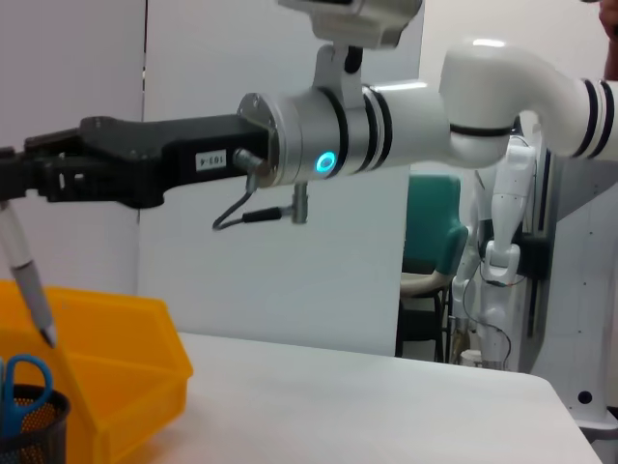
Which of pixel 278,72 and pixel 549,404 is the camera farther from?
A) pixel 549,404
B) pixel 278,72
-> B
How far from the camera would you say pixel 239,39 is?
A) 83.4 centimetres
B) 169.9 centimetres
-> A
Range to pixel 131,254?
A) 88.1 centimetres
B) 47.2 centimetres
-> A
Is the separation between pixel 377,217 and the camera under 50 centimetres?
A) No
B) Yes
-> A
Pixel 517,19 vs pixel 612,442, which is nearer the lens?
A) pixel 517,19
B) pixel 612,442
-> B
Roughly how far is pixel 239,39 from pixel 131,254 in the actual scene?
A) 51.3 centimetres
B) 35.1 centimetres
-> B
